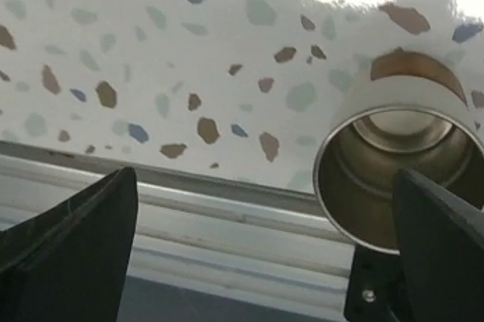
To centre the short tan-and-metallic cup at (368, 177) in the frame, would a right or left pan of the camera help?
Answer: Right.
If detections are sorted by top-left-origin y in ascending order, which comes first, the aluminium rail at (202, 227) or the short tan-and-metallic cup at (368, 177)?
Answer: The short tan-and-metallic cup.
Would light from a torch held at the aluminium rail at (202, 227) have to travel right or left across the picture to reach the short tan-and-metallic cup at (368, 177)?
Answer: Right.
